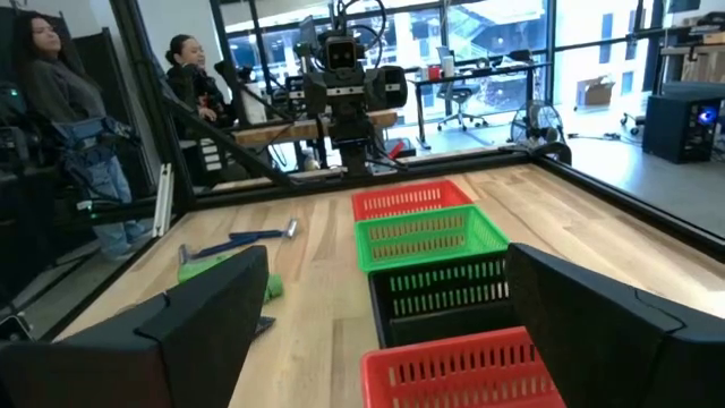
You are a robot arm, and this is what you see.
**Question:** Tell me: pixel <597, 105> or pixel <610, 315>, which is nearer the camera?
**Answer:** In the comparison between pixel <597, 105> and pixel <610, 315>, the closer to the camera is pixel <610, 315>.

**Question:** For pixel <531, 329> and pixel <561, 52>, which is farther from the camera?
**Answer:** Comparing how far pixel <531, 329> and pixel <561, 52> are from the camera, the farther is pixel <561, 52>.

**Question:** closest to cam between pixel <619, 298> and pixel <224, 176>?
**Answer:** Of pixel <619, 298> and pixel <224, 176>, the one in front from the camera's view is pixel <619, 298>.

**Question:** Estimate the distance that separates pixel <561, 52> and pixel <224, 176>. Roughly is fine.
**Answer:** Straight-line distance, pixel <561, 52> to pixel <224, 176>: 3.8 metres.

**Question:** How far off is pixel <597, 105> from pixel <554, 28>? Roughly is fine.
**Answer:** The distance separating pixel <554, 28> and pixel <597, 105> is roughly 1.0 metres.

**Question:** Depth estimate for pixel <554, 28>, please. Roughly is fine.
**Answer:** Along the camera's viewing axis, pixel <554, 28> is 3.7 metres out.

